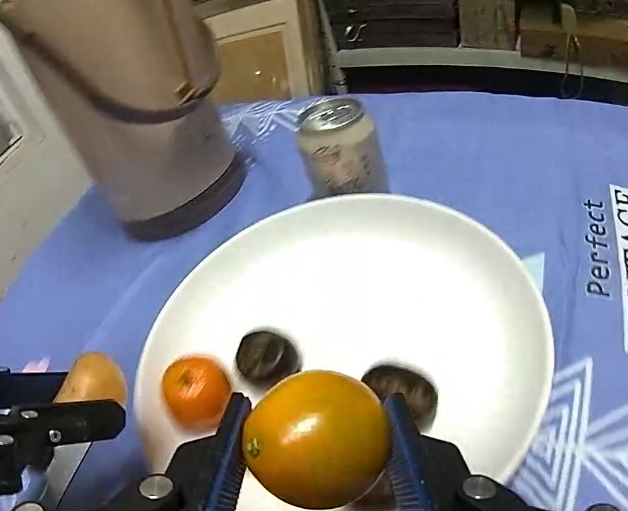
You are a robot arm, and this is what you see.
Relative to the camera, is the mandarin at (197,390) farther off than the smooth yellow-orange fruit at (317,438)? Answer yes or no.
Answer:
Yes.
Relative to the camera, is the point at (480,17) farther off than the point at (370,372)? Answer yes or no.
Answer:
Yes.
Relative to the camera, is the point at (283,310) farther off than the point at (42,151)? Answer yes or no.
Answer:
No.
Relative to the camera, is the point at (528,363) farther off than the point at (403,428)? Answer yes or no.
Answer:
Yes.
